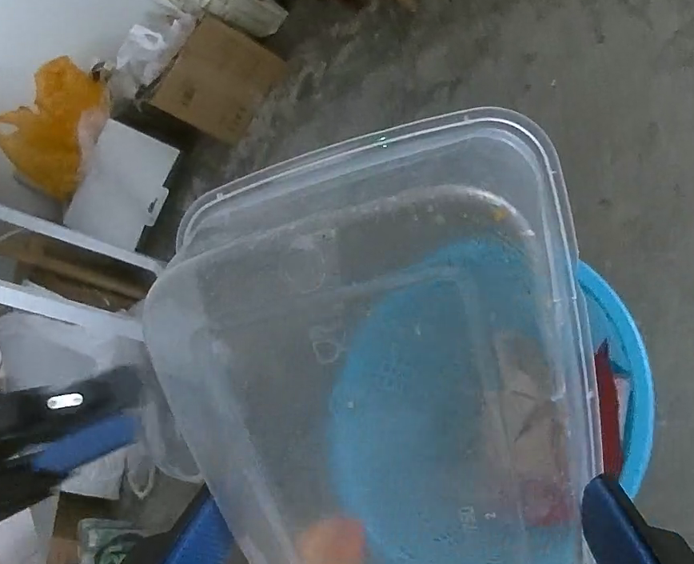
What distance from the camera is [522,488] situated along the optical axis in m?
0.094

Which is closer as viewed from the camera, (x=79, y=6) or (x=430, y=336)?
(x=430, y=336)

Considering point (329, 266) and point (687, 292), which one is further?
point (687, 292)

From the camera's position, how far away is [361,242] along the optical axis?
9.0 cm

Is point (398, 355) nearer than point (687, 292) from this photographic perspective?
Yes

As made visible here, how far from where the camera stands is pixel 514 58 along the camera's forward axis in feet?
2.268

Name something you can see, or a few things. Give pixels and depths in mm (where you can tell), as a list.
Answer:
- basket [639, 378]: 232 mm
- cardboard box [215, 77]: 1225 mm
- clear plastic food container [395, 389]

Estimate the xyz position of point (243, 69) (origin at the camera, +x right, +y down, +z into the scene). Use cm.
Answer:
(-29.3, -59.1, 125.3)

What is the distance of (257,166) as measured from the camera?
1.176 meters

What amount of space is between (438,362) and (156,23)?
142.4 centimetres

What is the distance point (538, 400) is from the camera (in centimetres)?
9.0

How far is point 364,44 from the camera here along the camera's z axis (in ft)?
3.381

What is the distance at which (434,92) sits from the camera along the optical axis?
2.615 feet

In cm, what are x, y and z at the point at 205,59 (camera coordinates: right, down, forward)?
(-38.5, -60.2, 119.2)

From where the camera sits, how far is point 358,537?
10.2cm

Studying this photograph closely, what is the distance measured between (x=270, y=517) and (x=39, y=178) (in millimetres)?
1660

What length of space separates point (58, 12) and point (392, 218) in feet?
6.988

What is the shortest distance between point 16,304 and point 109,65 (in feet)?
4.211
